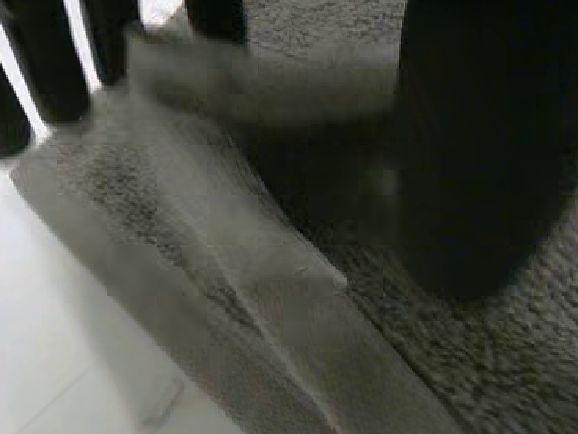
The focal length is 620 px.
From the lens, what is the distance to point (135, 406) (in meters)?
0.173

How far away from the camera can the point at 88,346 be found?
0.629 feet

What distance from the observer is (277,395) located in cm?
14.4

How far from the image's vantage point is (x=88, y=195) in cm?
21.8

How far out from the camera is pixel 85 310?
0.201 m

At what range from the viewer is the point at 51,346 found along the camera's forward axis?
0.649ft

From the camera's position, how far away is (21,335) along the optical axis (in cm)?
20.5
